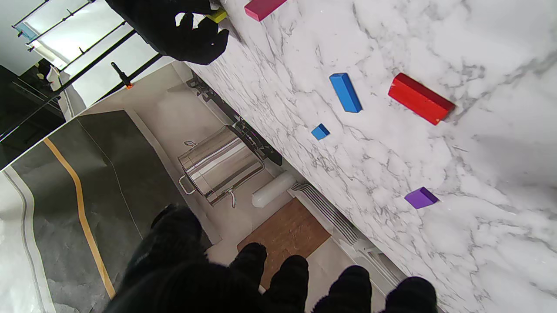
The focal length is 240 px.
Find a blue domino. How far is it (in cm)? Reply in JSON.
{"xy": [346, 92], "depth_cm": 23.7}
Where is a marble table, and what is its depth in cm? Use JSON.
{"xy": [478, 52], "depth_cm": 12.4}
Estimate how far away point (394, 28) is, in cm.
15.3
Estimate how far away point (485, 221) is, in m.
0.213
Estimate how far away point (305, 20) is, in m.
0.217
